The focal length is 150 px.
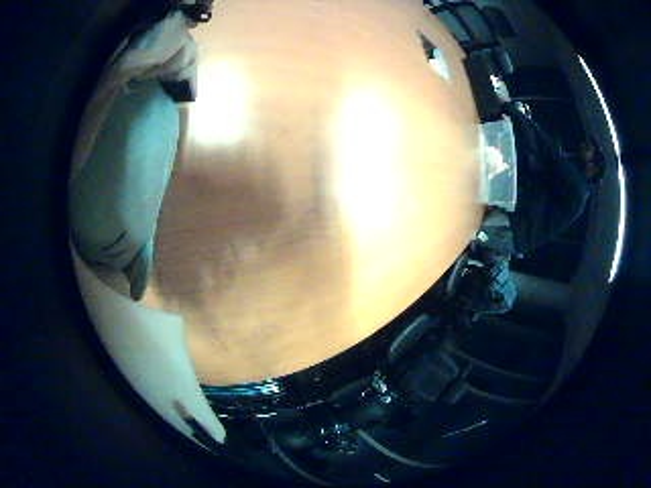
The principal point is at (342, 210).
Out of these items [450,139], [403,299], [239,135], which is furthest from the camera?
[450,139]

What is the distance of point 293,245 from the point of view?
0.153m

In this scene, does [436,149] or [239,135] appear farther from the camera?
[436,149]

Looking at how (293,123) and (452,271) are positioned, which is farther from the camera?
(452,271)

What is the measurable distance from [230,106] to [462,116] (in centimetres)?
66.7

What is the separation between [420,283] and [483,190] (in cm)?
67.0

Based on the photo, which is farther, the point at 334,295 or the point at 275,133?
the point at 334,295

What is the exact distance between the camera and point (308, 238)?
0.528 ft

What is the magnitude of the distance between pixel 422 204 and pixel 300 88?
274 mm

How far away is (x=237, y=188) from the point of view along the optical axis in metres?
0.117

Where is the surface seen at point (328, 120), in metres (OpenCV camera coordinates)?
(-0.018, -0.097, 0.156)

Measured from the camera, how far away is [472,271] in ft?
4.648

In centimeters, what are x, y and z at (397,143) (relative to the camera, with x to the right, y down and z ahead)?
(8.3, -10.0, 22.0)

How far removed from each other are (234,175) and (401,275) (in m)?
0.305

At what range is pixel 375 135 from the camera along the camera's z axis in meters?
0.194

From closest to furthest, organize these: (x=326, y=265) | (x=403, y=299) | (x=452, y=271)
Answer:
(x=326, y=265), (x=403, y=299), (x=452, y=271)

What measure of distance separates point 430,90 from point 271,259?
17.76 inches

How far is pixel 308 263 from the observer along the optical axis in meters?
0.164

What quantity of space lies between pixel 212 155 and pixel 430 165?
34.3 cm

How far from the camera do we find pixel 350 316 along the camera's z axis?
0.697ft

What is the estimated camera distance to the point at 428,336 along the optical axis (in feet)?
3.446

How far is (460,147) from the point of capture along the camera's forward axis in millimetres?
391

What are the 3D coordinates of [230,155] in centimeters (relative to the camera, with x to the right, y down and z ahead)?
(-10.1, -4.6, 11.1)
